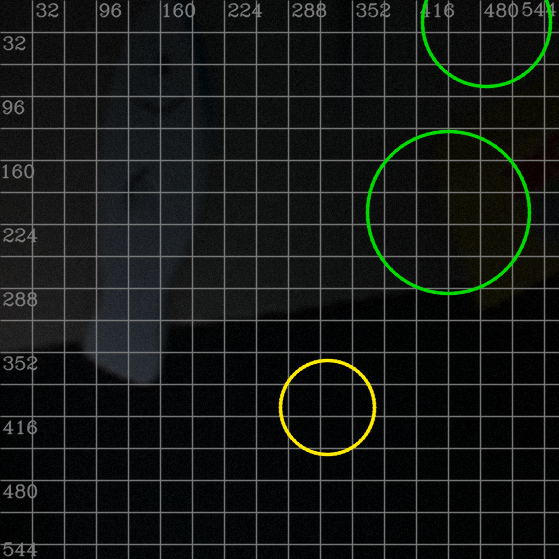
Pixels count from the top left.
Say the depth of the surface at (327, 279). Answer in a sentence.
Along the camera's viewing axis, the surface at (327, 279) is 0.246m out.
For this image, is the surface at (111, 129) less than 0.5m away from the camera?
Yes
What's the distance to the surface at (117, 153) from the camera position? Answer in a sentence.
From the look of it, the surface at (117, 153) is 0.218m from the camera.
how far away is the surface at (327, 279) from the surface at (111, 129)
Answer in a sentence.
The distance from the surface at (111, 129) to the surface at (327, 279) is 0.079m.
